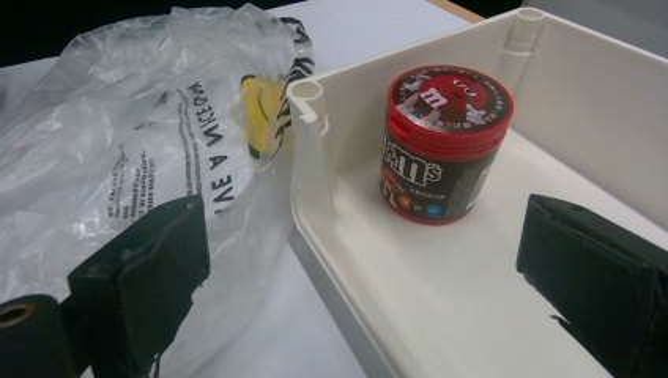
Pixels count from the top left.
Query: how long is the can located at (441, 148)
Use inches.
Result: That's around 3.6 inches.
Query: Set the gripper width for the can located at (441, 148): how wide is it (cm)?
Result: I'd put it at 5.8 centimetres.
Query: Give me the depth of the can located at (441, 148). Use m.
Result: Approximately 0.166 metres.
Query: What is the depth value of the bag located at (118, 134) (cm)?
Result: Roughly 24.9 centimetres from the viewpoint.
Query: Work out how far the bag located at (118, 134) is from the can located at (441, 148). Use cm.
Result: Looks like 22.6 centimetres.
